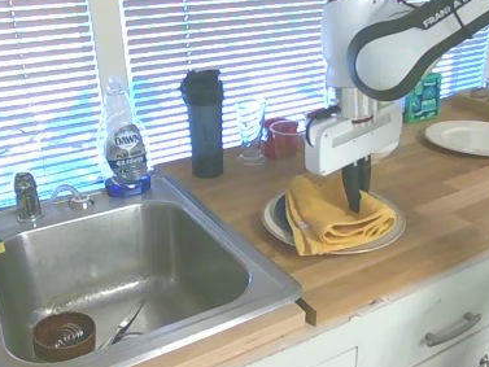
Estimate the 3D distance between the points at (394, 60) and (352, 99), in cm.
14.7
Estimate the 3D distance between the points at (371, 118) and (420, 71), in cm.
18.0
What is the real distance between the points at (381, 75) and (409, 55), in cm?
3.9
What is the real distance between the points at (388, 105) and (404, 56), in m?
0.210
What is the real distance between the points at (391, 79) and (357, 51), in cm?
5.7
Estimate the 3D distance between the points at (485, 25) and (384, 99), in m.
0.142
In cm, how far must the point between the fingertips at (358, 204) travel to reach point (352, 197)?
2.0
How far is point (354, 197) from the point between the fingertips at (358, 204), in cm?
2.2
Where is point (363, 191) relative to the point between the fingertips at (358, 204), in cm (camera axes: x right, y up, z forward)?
0.4, 2.2, -1.8
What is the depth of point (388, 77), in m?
0.634
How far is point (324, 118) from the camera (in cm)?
78.0
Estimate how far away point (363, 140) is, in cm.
82.4
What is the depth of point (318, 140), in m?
0.768
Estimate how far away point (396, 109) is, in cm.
84.8
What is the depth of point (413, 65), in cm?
62.1
